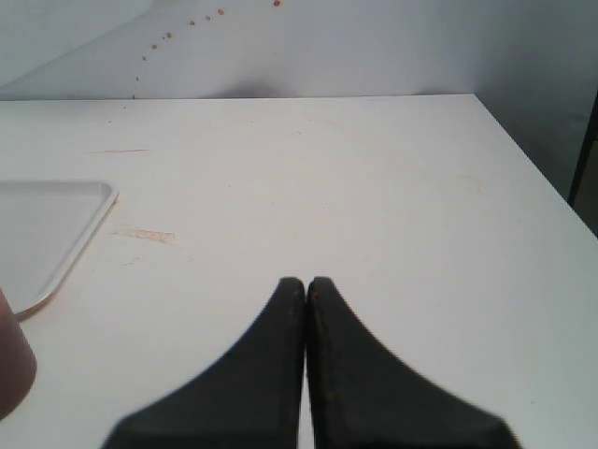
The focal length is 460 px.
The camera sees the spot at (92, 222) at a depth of 0.460 metres.
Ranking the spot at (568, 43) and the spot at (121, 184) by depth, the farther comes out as the spot at (568, 43).
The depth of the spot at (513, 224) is 0.452 metres.
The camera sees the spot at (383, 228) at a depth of 0.449 metres.
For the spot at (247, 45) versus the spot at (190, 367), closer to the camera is the spot at (190, 367).
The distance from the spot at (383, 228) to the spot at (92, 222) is 0.287 metres.
